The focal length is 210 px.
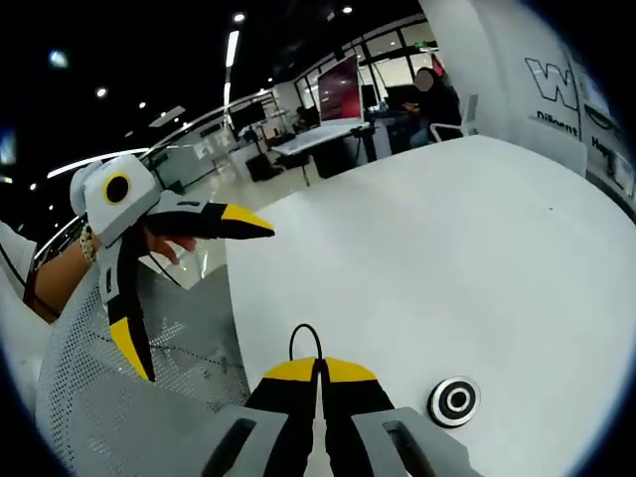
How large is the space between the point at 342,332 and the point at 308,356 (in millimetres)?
41

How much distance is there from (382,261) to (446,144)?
641mm

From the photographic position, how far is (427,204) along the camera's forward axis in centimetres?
32.8

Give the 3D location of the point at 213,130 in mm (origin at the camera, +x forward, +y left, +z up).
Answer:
(3594, 2342, 2652)

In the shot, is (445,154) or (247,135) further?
(247,135)

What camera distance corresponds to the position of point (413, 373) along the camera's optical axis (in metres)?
0.145

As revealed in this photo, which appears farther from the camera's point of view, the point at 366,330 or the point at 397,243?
the point at 397,243

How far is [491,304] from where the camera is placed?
0.162 metres

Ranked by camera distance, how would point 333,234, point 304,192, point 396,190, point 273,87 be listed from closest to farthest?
1. point 333,234
2. point 396,190
3. point 304,192
4. point 273,87

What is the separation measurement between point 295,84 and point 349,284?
5.030 meters

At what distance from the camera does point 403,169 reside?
46.9 cm

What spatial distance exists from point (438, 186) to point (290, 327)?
1.248 feet

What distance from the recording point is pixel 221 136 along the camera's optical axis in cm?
371.1

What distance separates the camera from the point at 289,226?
1.275 feet

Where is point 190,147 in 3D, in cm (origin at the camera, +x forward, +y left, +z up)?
(355.8, 286.5, 230.3)

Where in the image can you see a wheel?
[455,399]

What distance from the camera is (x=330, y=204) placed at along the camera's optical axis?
1.356ft

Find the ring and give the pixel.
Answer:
(305,327)

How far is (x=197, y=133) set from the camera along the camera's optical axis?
11.416ft
